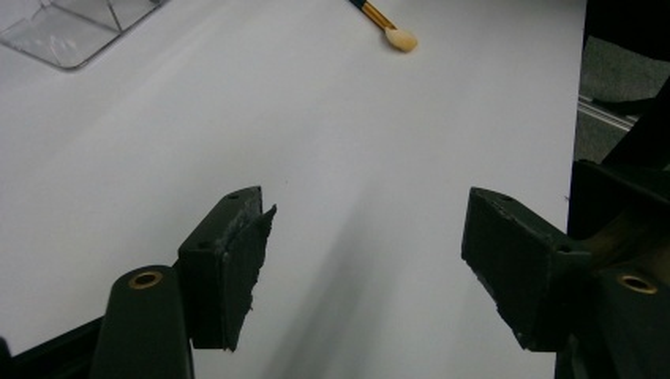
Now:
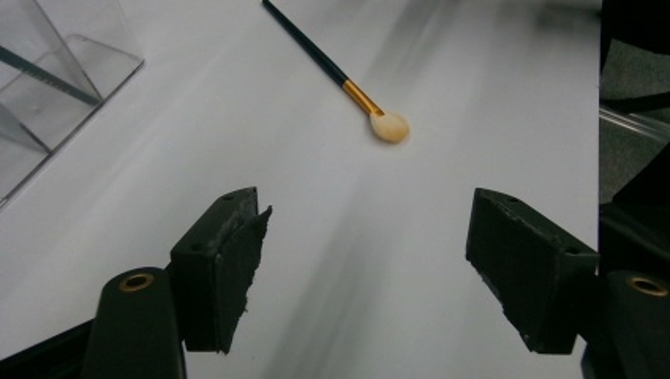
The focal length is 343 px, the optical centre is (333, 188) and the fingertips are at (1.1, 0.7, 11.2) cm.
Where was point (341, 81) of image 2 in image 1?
[360, 3]
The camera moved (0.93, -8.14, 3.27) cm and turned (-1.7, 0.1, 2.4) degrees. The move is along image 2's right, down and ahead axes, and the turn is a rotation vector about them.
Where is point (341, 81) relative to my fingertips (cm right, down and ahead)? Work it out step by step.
Match in image 1: (360, 3)
Lens distortion: small
Corrected for the turn = (360, 3) rotated by (1.7, -0.1, -2.4) degrees = (352, -11)
Disparity in y = -11 - 81 = -92 px
Pixels from centre = -11 - 188 = -199 px
Depth = (focal length * move down - pixels from centre * move ahead) / disparity = (343 * (-8.14) - (-199) * 3.27) / (-92) = (-2792.02 - (-650.73)) / (-92) = -2141.29 / (-92) = 23.3 cm
Right of the camera = (x - centre x) * depth / focal length = (341 - 333) * 23.3 / 343 = 0.5 cm
Down from the camera = (y - centre y) * depth / focal length = (81 - 188) * 23.3 / 343 = -7.3 cm
From the fingertips = (right, down, depth) - fingertips = (0.5, -7.3, 23.3) - (1.1, 0.7, 11.2) = (-0.6, -8.0, 12.1) cm
Would closing now pinch that exact spot? no
